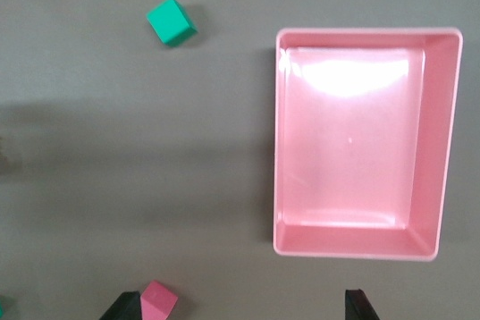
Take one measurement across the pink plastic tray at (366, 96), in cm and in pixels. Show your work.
Physical size ≈ 32.5 cm
Edge pixels: (366, 258), (369, 29)
Size in pixels = √((369 − 366)² + (258 − 29)²) = 229 px
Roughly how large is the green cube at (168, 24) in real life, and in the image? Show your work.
Physical size ≈ 5.4 cm
Edge pixels: (156, 33), (186, 13)
Size in pixels = √((186 − 156)² + (33 − 13)²) = 36 px
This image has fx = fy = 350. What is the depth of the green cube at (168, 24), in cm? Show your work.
Depth = focal length × physical size ÷ size in pixels = 350 × 5.4 ÷ 36 = 52.5 cm
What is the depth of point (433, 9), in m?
0.524
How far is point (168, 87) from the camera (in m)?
0.582
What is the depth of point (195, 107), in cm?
58.6
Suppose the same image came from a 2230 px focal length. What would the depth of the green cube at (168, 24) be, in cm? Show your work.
Depth = focal length × physical size ÷ size in pixels = 2230 × 5.4 ÷ 36 = 334.5 cm
